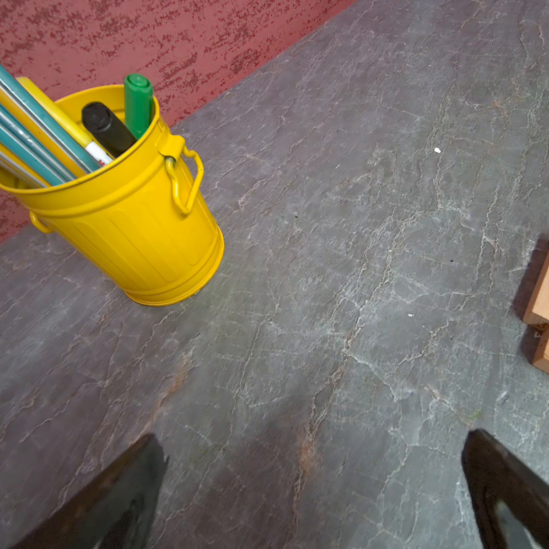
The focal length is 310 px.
**Question:** How big is the gap between the gripper tips and the green marker at <138, 88>?
**Answer:** 193 millimetres

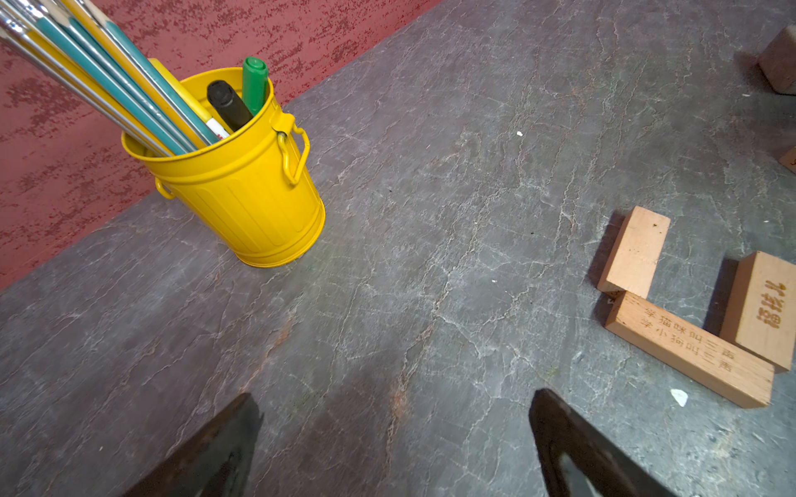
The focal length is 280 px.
**Question:** How big is the gap between the gripper tips and the plain block at <631, 264>?
**Answer:** 201 millimetres

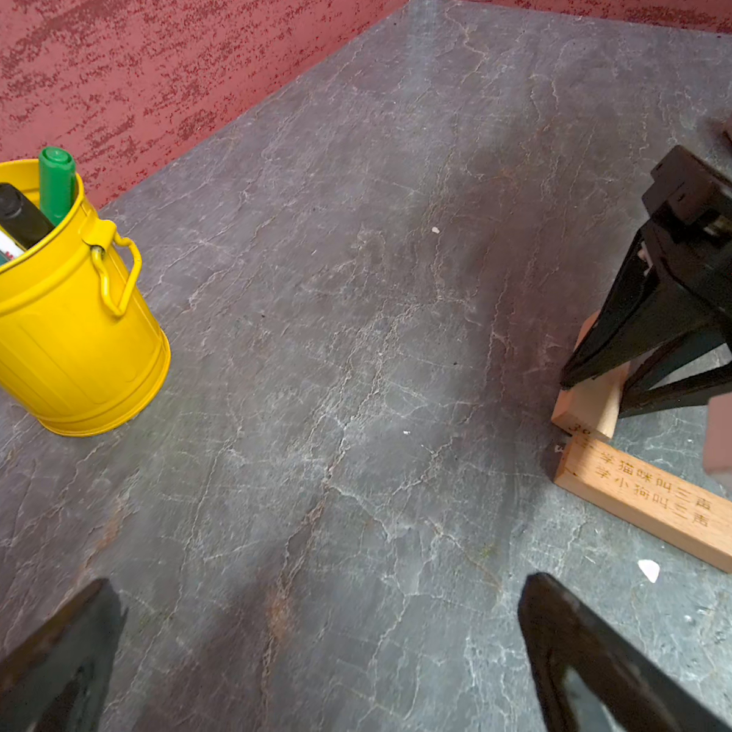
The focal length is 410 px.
**Question:** How big is the gap between the gripper tips and the green marker at <58, 169>?
**Answer:** 202 millimetres

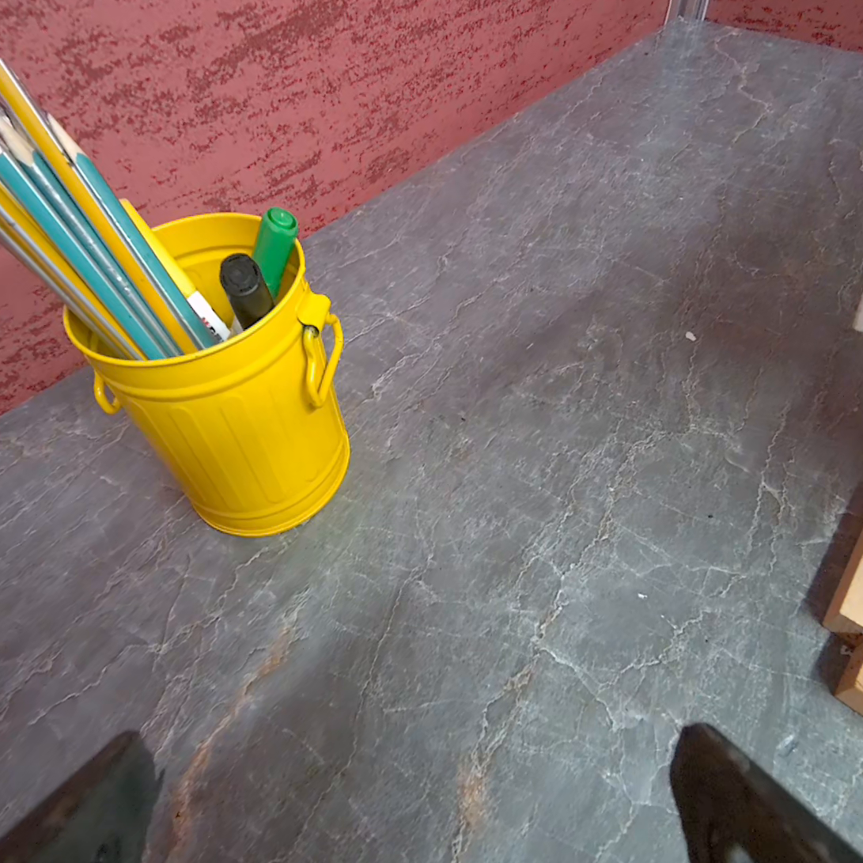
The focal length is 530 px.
**Question:** How big is the gap between the gripper tips and the green marker at <280, 226>?
**Answer:** 183 millimetres

